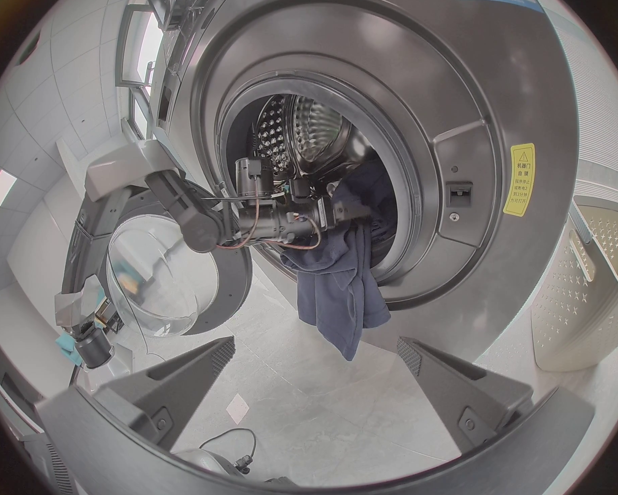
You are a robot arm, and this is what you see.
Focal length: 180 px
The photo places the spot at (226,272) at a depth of 39cm.
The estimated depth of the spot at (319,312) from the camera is 30cm.
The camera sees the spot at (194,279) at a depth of 35cm.
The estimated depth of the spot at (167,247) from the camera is 31cm.
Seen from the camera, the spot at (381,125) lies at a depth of 11cm.
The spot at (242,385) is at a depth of 51cm.
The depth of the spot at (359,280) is 24cm.
